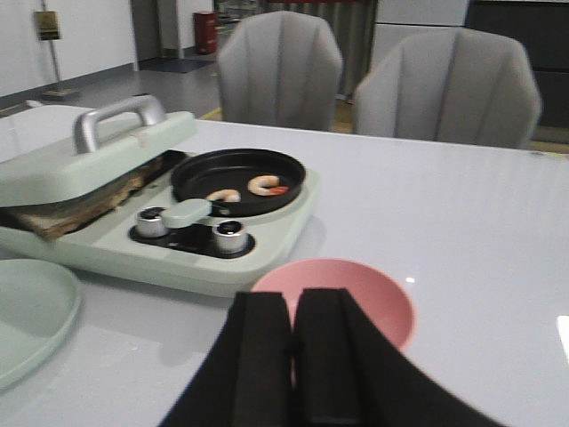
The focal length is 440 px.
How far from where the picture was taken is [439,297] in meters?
0.449

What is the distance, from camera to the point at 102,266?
0.432 m

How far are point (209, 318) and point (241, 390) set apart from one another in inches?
14.11

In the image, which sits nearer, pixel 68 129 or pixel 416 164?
pixel 416 164

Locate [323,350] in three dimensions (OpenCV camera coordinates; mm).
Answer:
(8, 30, 90)

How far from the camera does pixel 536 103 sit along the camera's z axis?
1.079m

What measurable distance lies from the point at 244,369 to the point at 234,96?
173.2 centimetres

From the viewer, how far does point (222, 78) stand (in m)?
1.709

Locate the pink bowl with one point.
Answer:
[356, 288]

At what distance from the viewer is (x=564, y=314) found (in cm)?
42.8

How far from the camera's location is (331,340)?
0.303 feet

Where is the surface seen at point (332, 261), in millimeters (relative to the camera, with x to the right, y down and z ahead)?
(47, 54, 404)

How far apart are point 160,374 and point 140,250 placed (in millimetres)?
115

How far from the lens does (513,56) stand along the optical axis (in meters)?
1.146

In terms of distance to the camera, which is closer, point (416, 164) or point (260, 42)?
point (416, 164)

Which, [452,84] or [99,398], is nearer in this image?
[99,398]

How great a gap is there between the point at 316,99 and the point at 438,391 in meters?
1.719

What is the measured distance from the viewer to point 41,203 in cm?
42.0
